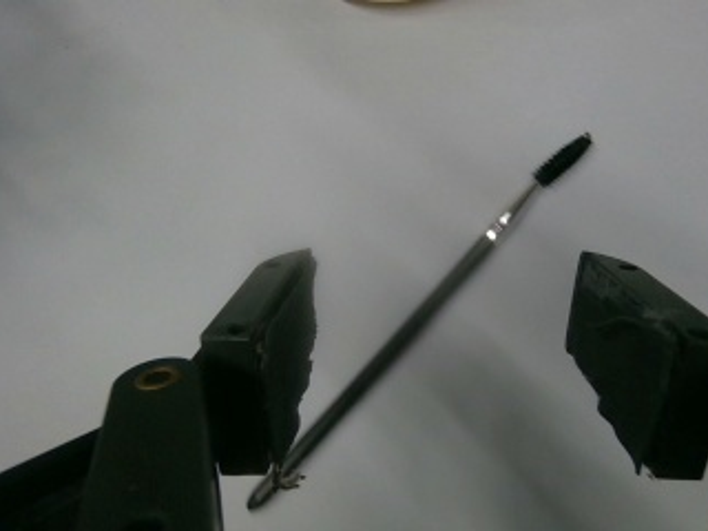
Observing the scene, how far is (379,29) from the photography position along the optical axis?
21.5 centimetres

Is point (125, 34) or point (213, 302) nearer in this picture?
point (213, 302)

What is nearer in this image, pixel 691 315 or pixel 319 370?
pixel 691 315

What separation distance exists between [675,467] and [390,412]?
0.09 metres

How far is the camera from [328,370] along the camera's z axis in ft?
0.54

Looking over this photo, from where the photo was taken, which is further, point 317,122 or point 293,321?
point 317,122

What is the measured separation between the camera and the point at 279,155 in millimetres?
200

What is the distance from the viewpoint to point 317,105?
0.21m

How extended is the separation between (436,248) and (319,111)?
0.08 metres

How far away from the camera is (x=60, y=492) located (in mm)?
65

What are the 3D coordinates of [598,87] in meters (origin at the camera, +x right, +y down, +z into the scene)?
(0.096, -0.070, 0.181)

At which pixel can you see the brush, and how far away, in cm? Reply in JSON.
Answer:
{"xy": [425, 321], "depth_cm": 16.2}

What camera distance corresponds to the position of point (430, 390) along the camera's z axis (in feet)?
0.50

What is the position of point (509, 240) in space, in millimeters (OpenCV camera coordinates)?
(55, -9, 166)

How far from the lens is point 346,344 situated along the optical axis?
0.17m

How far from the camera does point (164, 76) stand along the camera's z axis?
231mm

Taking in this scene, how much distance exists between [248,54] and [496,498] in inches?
8.20

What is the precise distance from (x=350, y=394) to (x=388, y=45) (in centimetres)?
14.9
